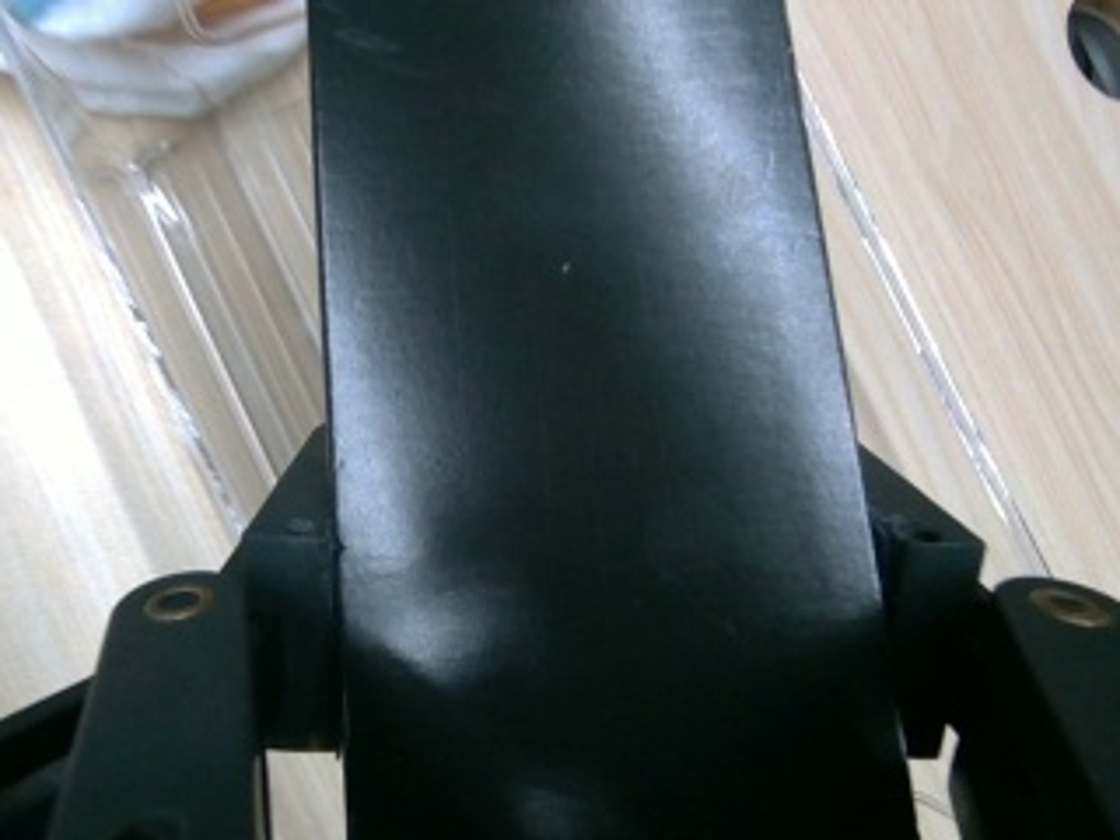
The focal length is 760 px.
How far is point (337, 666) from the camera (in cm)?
7.4
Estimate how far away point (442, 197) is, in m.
0.080
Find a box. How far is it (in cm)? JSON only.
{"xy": [579, 351], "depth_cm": 7.7}
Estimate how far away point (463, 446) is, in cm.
7.5
